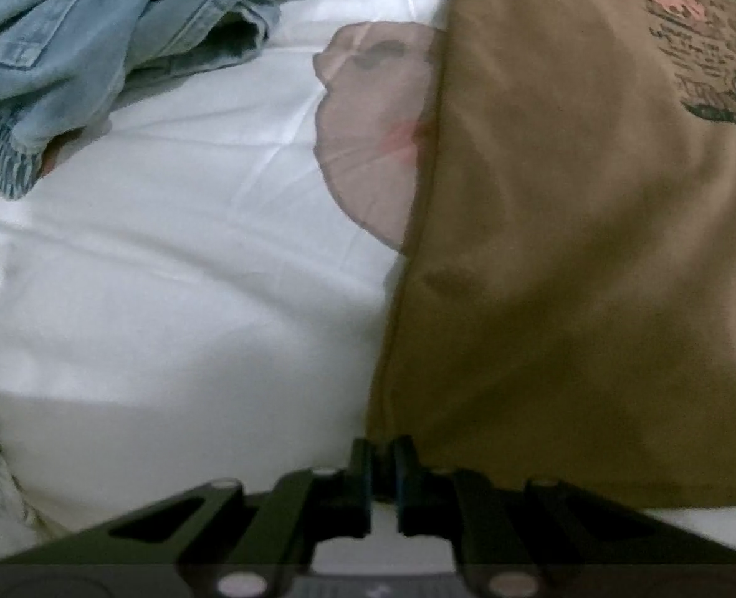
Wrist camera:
Work out whether the brown cotton T-shirt @ (601, 275) or the spot at (634, 554) is the more distant one.
Answer:
It would be the brown cotton T-shirt @ (601, 275).
Tell me how far it is between the brown cotton T-shirt @ (601, 275) and the spot at (63, 402).
Answer:
Approximately 25.3 centimeters.
What's the camera's distance to the spot at (357, 397)?
Answer:
18.0 centimeters or so.
The spot at (357, 397) to the spot at (616, 90), how far?
Answer:
About 22.4 centimeters, straight-line.
Measure the straight-line distance from the spot at (718, 57) to the spot at (634, 554).
Answer:
That's roughly 37.3 centimeters.
Determine whether the spot at (63, 402) or the spot at (718, 57) is closer to the camera.
Answer:
Going with the spot at (63, 402).
